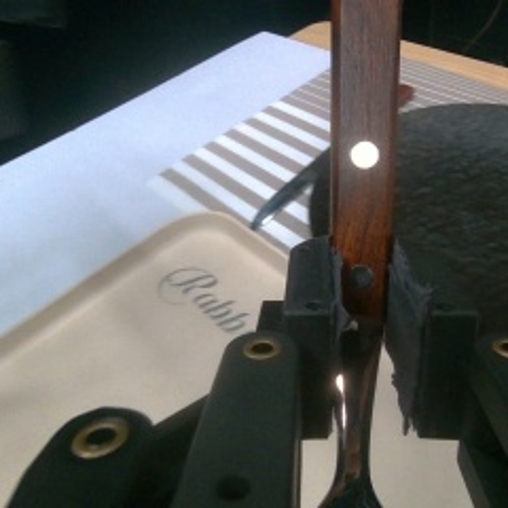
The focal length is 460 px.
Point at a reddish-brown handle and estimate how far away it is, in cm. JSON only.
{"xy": [367, 119], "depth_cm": 8.4}
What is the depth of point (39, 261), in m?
0.323
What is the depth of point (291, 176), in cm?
35.1
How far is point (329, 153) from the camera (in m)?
0.359
